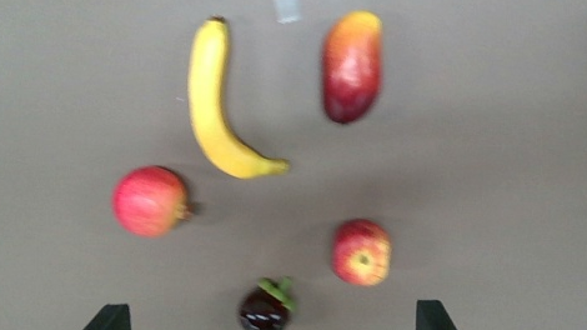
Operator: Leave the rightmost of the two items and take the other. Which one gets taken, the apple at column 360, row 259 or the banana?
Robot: The banana
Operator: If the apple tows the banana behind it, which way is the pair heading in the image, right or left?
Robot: Right
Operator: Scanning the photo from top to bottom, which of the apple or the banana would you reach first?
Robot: The banana
